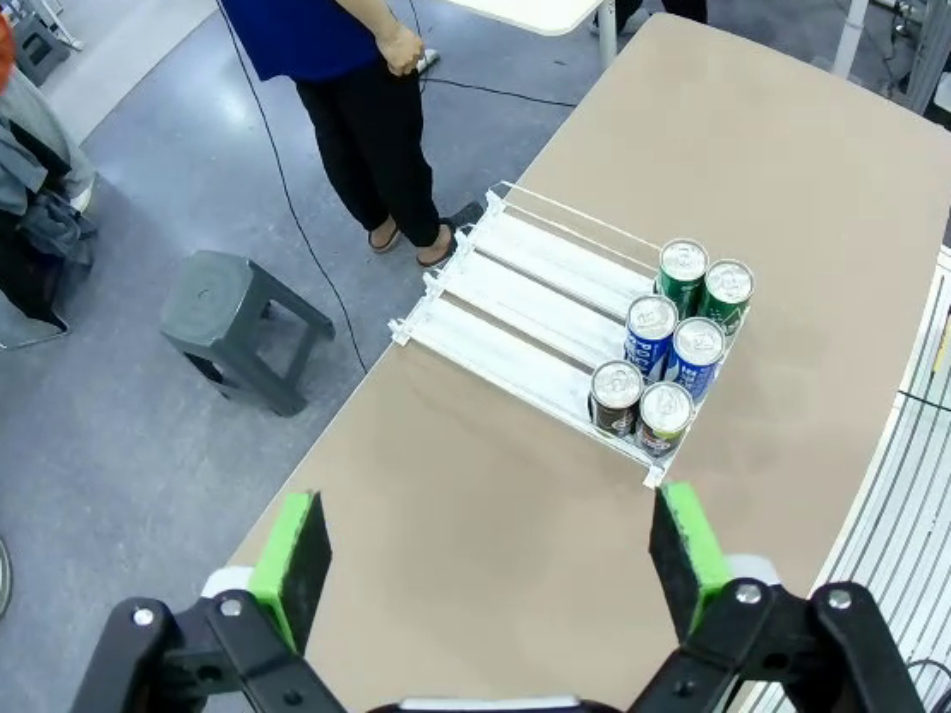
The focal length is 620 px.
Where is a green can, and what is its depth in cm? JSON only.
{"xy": [730, 283], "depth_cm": 59.9}
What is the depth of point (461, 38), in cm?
240.3
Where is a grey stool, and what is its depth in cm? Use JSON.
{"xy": [223, 293], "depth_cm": 147.3}
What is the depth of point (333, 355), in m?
1.824
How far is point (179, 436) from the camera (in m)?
1.769
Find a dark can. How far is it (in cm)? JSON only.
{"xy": [616, 379], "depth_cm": 59.3}
